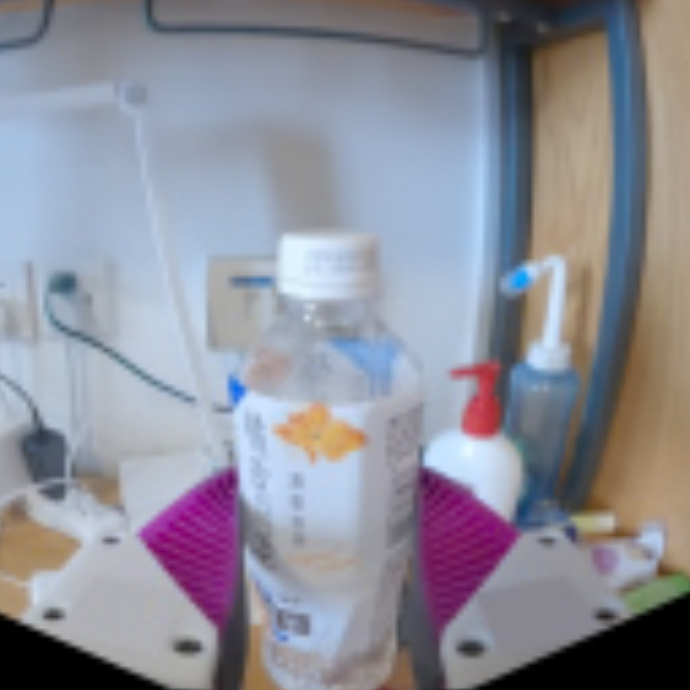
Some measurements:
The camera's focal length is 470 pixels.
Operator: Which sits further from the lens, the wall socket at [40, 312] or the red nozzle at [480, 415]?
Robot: wall socket
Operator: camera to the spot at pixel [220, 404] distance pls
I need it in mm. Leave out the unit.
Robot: 470
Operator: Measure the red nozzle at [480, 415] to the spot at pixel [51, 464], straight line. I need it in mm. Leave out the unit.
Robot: 365
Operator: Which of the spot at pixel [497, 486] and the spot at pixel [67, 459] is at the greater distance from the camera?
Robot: spot at pixel [67, 459]
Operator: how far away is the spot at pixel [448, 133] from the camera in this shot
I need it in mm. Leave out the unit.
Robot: 488
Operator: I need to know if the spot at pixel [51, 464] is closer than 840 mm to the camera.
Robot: Yes
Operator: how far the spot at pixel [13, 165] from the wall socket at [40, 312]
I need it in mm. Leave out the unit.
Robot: 153
